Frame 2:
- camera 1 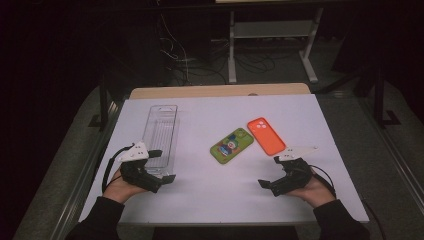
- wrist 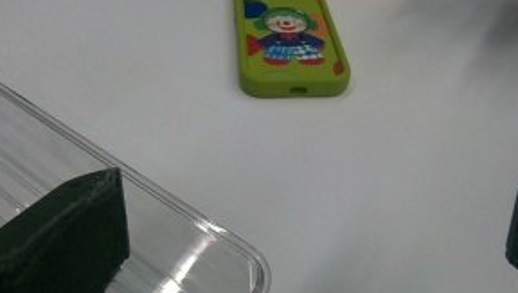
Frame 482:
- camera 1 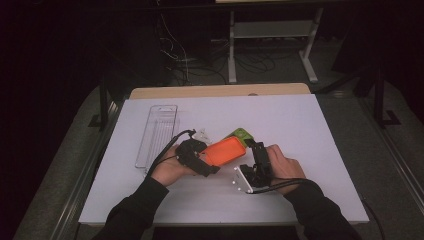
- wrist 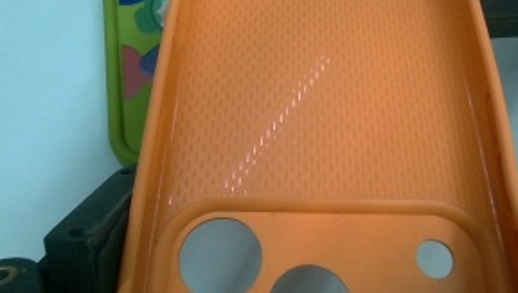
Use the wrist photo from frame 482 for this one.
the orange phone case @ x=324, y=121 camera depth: 88 millimetres
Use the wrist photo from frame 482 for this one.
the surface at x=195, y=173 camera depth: 83 millimetres
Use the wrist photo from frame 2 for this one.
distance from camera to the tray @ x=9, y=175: 216 millimetres
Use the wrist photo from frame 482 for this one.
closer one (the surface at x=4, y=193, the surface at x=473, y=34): the surface at x=473, y=34
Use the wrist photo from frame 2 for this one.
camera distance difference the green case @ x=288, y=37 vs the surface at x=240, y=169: 68 millimetres
